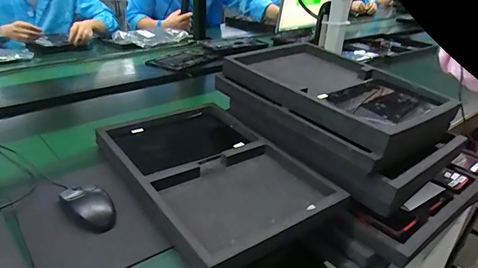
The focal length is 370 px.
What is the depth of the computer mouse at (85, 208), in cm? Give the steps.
Endpoints: (68, 188), (111, 228)
True size ≈ 9.3 cm
Apparent size = sqrt((111 - 68)^2 + (228 - 188)^2) = 59 px
Depth = focal length * true size / apparent size = 370 * 9.3 / 59 = 58.3 cm
